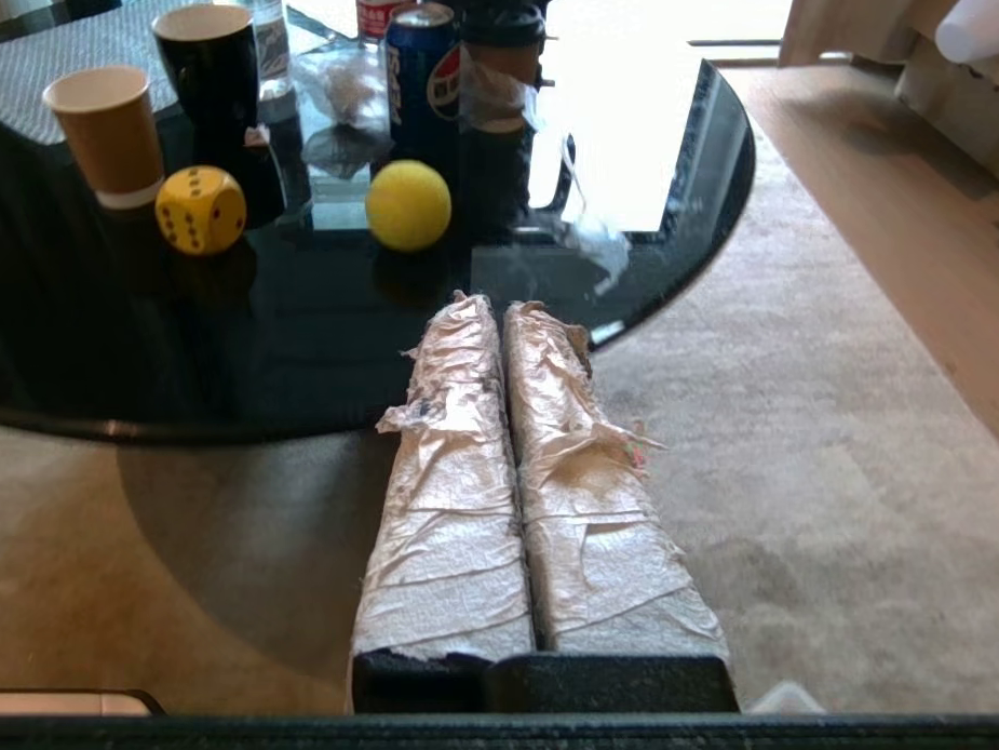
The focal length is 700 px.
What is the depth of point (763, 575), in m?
0.817
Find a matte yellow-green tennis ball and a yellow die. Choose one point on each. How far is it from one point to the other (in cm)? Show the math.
Matte yellow-green tennis ball: at (407, 205), depth ≈ 51.4 cm
Yellow die: at (200, 211), depth ≈ 52.2 cm
Gap in the image plane ≈ 15.6 cm
Depth gap = 52.2 - 51.4 = 0.8 cm
Distance = √(gap in the image plane² + depth gap²) = √(15.6² + 0.8²) = 15.6 cm
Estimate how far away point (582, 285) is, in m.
0.523
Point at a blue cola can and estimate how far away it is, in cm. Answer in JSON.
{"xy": [422, 80], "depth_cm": 60.9}
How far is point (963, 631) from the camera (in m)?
0.767
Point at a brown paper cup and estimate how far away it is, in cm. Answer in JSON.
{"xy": [105, 135], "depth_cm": 55.1}
